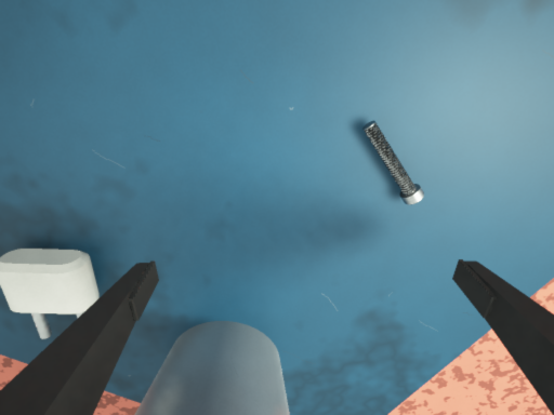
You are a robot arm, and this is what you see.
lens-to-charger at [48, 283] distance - 117 mm
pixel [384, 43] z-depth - 97 mm
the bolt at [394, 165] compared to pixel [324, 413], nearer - the bolt at [394, 165]
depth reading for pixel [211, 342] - 132 mm
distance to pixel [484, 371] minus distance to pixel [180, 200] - 42 mm
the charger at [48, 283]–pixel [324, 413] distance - 156 mm
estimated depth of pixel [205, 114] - 106 mm
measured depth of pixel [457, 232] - 126 mm
